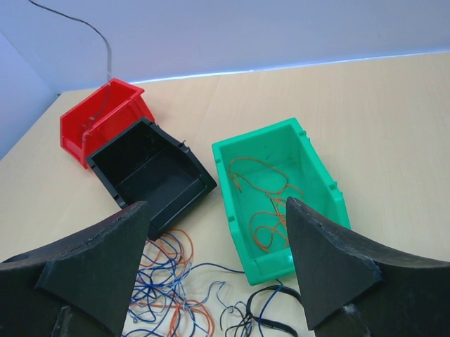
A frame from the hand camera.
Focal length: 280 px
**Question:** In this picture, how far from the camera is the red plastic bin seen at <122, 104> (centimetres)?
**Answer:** 51.3 centimetres.

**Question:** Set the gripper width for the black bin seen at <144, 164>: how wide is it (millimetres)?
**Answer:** 121 millimetres.

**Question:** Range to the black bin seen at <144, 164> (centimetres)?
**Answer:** 50.6 centimetres.

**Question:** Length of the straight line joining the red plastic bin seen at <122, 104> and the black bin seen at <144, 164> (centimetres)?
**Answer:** 11.9 centimetres.

